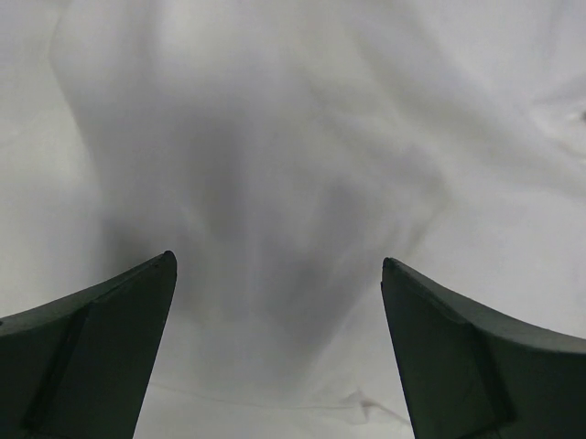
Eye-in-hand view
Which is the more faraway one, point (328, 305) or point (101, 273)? Point (328, 305).
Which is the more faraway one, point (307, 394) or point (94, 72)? Point (307, 394).
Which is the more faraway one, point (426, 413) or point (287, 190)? Point (287, 190).
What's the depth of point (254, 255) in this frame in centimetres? 17.8 cm.
